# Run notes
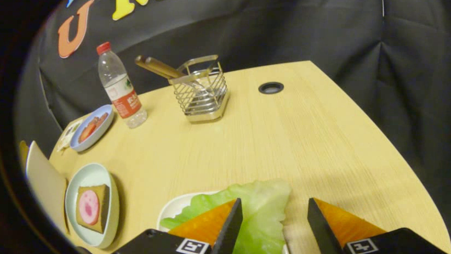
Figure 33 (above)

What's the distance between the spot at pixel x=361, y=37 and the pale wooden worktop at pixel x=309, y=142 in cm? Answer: around 60.4 cm
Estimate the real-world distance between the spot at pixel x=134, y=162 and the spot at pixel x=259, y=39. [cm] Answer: around 58.8 cm
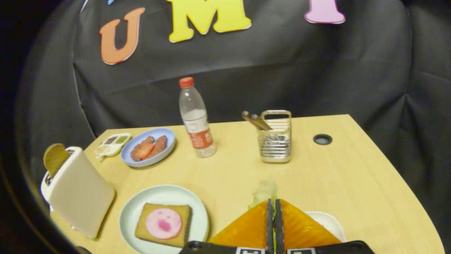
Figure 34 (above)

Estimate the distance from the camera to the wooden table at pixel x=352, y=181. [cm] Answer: around 27.9 cm
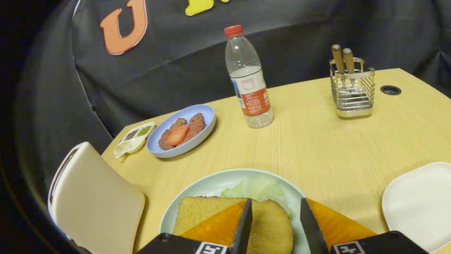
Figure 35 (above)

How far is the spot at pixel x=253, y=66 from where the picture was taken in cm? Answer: around 29.7 cm
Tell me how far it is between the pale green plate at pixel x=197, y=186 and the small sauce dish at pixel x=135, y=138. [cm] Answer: around 40.1 cm
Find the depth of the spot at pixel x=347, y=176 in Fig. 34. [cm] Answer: around 29.7 cm
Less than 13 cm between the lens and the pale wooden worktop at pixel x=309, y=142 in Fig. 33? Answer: no
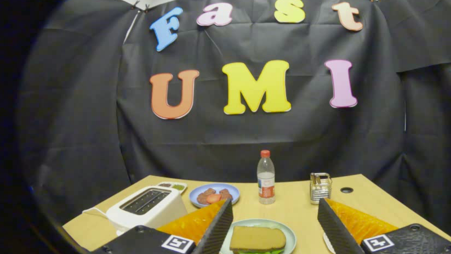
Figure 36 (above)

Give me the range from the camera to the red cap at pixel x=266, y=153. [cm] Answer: around 57.7 cm
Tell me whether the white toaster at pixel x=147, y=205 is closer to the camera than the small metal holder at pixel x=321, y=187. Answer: yes
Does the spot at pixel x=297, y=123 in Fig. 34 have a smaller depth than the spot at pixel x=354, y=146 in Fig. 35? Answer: no
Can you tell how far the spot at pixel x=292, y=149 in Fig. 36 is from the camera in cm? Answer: around 88.0 cm
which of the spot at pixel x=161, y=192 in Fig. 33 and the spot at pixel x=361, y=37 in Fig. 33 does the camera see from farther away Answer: the spot at pixel x=361, y=37 in Fig. 33
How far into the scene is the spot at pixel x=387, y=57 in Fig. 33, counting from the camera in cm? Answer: around 38.9 cm
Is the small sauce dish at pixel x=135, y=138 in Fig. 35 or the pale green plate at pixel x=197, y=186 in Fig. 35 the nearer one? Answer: the pale green plate
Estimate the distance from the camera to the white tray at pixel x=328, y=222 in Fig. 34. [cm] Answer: around 20.8 cm
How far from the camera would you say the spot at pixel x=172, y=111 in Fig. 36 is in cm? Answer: around 99.9 cm
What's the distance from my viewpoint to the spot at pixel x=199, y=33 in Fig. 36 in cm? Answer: around 93.6 cm
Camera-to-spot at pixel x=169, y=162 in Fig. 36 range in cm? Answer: around 101.9 cm
